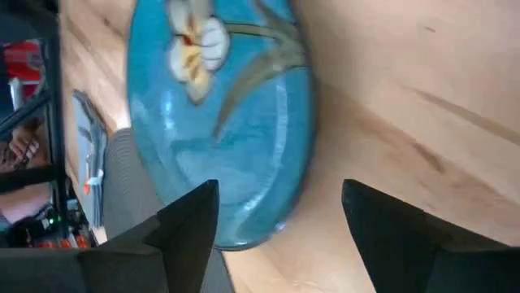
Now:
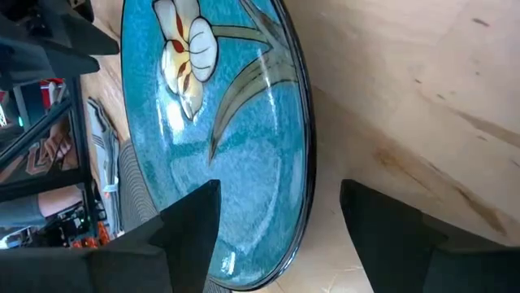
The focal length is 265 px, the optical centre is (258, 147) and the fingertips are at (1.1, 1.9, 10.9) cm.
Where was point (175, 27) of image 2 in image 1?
[186, 23]
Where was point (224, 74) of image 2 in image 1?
[234, 64]
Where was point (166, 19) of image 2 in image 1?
[177, 17]
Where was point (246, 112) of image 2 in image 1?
[254, 96]
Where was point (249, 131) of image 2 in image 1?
[255, 112]
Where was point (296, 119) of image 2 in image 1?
[300, 100]
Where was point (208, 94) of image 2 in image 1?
[216, 82]
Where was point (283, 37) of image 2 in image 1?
[294, 33]
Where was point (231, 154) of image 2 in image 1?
[236, 133]
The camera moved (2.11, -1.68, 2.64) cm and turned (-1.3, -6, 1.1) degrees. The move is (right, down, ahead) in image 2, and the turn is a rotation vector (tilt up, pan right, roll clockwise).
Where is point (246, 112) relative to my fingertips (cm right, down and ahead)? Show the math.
Match in image 1: (254, 96)
Lens distortion: small
Corrected for the turn = (254, 96) rotated by (1.3, 6, -1.1) degrees = (281, 89)
Shift in x = 281 - 246 = 35 px
Pixels from centre = 281 - 258 = 23 px
Depth = (focal length * move right - pixels from centre * move ahead) / shift = (265 * 2.11 - 23 * 2.64) / 35 = (559.15 - 60.72) / 35 = 498.43 / 35 = 14.2 cm
Right of the camera = (x - centre x) * depth / focal length = (246 - 258) * 14.2 / 265 = -0.6 cm
Down from the camera = (y - centre y) * depth / focal length = (112 - 147) * 14.2 / 265 = -1.9 cm
From the fingertips = (right, down, depth) - fingertips = (-0.6, -1.9, 14.2) - (1.1, 1.9, 10.9) = (-1.7, -3.8, 3.3) cm
Between the fingers? no
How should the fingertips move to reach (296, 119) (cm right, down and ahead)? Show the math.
Match in image 1: (300, 100)
Lens distortion: small
Corrected for the turn = (300, 100) rotated by (1.3, 6, -1.1) degrees = (328, 92)
Shift in x = 328 - 296 = 32 px
Pixels from centre = 328 - 258 = 70 px
Depth = (focal length * move right - pixels from centre * move ahead) / shift = (265 * 2.11 - 70 * 2.64) / 32 = (559.15 - 184.8) / 32 = 374.35 / 32 = 11.7 cm
Right of the camera = (x - centre x) * depth / focal length = (296 - 258) * 11.7 / 265 = 1.7 cm
Down from the camera = (y - centre y) * depth / focal length = (119 - 147) * 11.7 / 265 = -1.2 cm
From the fingertips = (right, down, depth) - fingertips = (1.7, -1.2, 11.7) - (1.1, 1.9, 10.9) = (0.6, -3.1, 0.8) cm
Between the fingers? no
